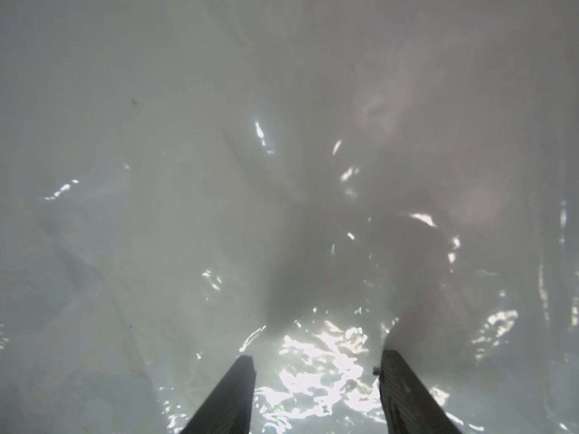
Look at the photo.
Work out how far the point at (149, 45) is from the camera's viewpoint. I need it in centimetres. Estimated at 8.9 cm.
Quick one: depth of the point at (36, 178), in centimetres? Looks like 11.1 cm.
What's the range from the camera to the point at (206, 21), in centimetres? It's about 8.2 cm away.
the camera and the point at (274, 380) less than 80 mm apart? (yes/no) no
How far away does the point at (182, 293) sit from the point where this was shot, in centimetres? It's about 11.3 cm away.
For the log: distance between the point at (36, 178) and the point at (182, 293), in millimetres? Roughly 82 mm in a straight line.
